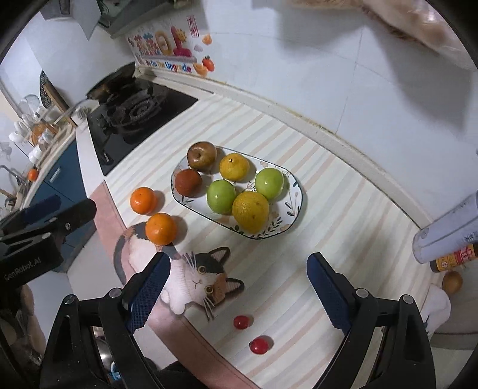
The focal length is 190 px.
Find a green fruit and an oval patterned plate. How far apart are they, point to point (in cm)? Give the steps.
Green fruit: pixel (221, 192), depth ≈ 32.1 cm
Oval patterned plate: pixel (284, 209), depth ≈ 34.2 cm
Difference in the image plane ≈ 12.1 cm
Depth difference = 34.2 - 32.1 = 2.1 cm
Distance = √(difference in the image plane² + depth difference²) = √(12.1² + 2.1²) = 12.3 cm
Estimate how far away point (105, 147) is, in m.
0.54
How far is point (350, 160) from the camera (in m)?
0.37
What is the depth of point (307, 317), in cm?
26.1
